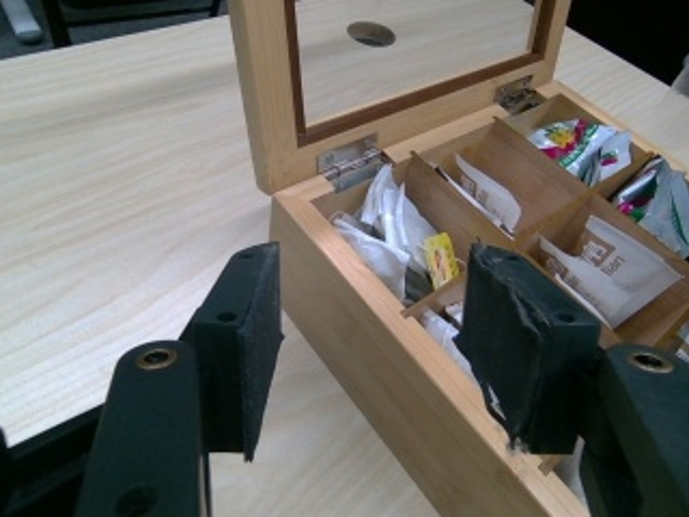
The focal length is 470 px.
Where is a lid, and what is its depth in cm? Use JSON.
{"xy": [362, 70], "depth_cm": 22.7}
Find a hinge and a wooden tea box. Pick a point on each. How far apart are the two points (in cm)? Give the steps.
Hinge: at (349, 164), depth: about 23.1 cm
Wooden tea box: at (390, 78), depth: about 23.8 cm
Offset across the image: about 5.0 cm
Depth offset = 23.8 - 23.1 = 0.7 cm
Straight-line distance = sqrt(offset across the image^2 + depth offset^2) = sqrt(5.0^2 + 0.7^2) = 5.0 cm
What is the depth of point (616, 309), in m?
0.224
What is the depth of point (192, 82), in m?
0.373
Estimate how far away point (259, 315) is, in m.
0.086
